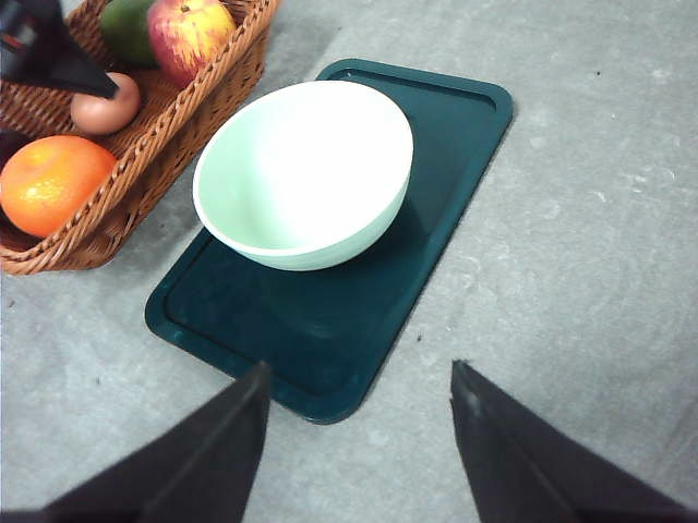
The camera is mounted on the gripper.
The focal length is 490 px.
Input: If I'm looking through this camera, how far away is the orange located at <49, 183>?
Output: The distance between the lens and the orange located at <49, 183> is 31.9 centimetres.
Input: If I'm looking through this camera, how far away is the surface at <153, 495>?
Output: The distance between the lens and the surface at <153, 495> is 7.0 centimetres.
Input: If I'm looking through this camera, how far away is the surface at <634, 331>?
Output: The distance between the lens and the surface at <634, 331> is 26.4 centimetres.
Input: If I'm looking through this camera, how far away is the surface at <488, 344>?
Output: The distance between the lens and the surface at <488, 344> is 27.7 centimetres.
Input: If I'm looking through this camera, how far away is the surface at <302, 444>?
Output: The distance between the lens and the surface at <302, 444> is 26.9 centimetres.
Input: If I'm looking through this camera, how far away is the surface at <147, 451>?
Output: The distance between the lens and the surface at <147, 451> is 8.3 centimetres.
